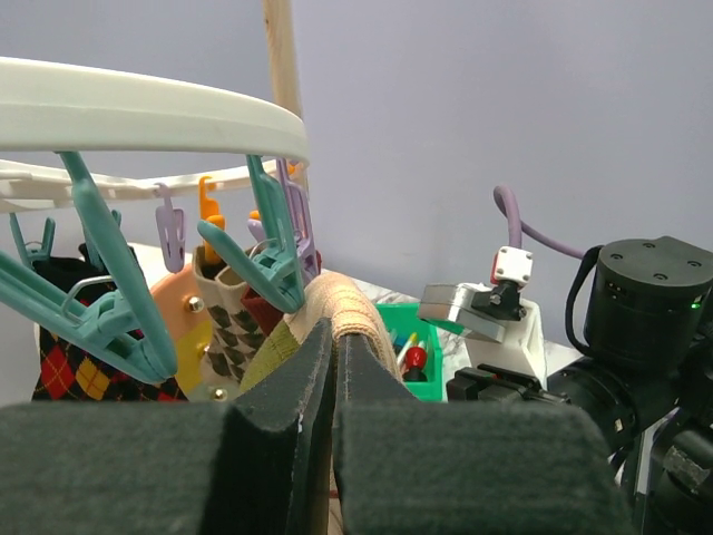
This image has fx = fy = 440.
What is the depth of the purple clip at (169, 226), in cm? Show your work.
True size ≈ 7.0 cm
Opposite edges: (169, 191), (169, 271)
Apparent size = 271 − 191 = 80 px
Depth = focal length × true size ÷ apparent size = 440 × 7.0 ÷ 80 = 38.5 cm
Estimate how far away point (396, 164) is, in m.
0.875
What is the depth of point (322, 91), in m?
0.902
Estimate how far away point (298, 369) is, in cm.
9.6
